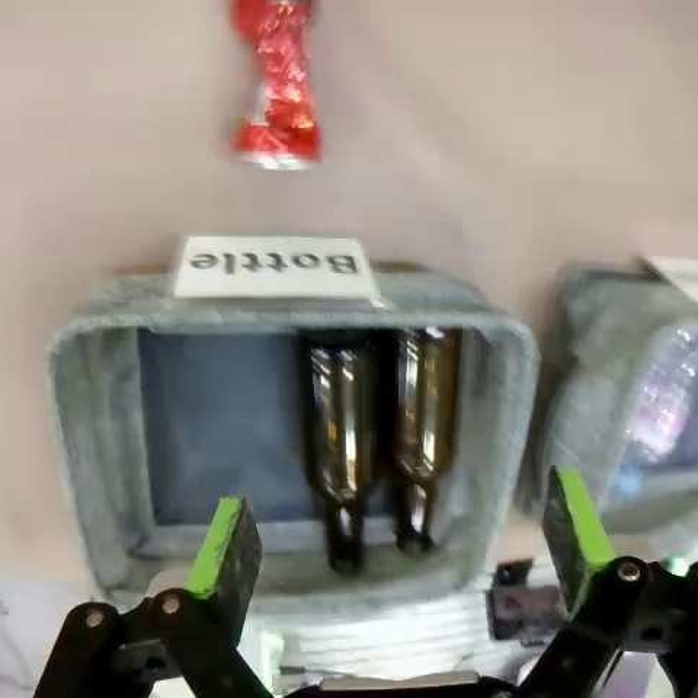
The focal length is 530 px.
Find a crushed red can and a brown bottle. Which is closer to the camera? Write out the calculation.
Crushed red can: at (278, 137), depth ≈ 26.8 cm
Brown bottle: at (336, 356), depth ≈ 31.1 cm
Depths: 26.8 < 31.1
Closer: crushed red can
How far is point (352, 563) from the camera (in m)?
0.38
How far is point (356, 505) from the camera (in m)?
0.36
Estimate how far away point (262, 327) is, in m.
0.27
